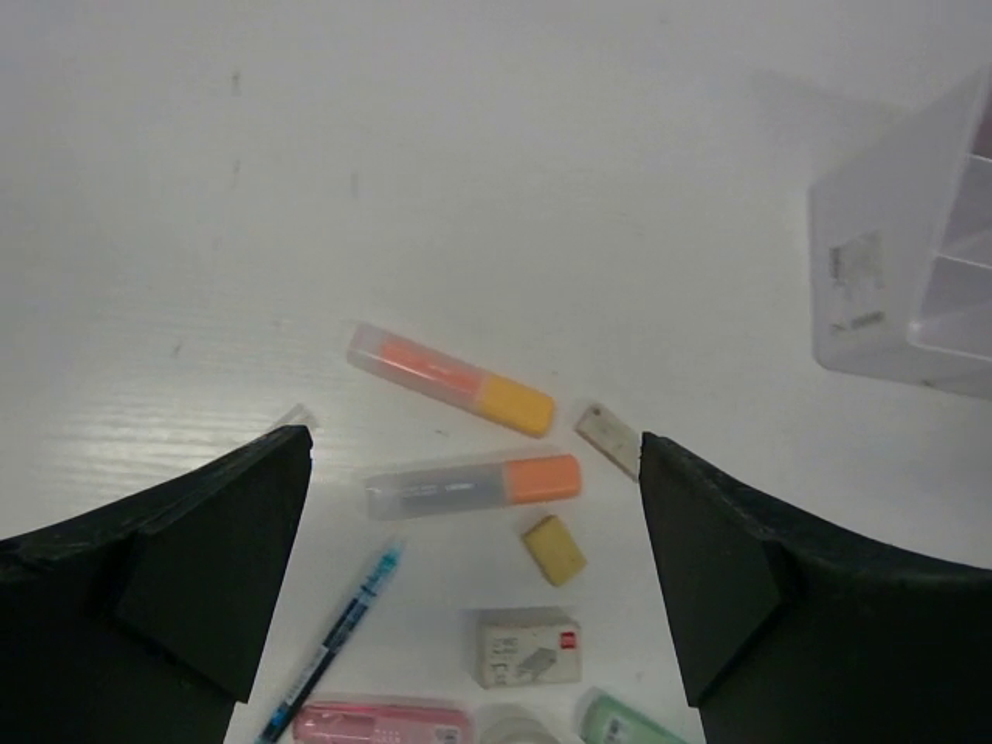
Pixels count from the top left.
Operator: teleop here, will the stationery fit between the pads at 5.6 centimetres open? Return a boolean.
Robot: True
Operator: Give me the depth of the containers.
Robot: Around 37 centimetres.
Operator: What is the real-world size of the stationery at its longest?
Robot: Around 12 centimetres.
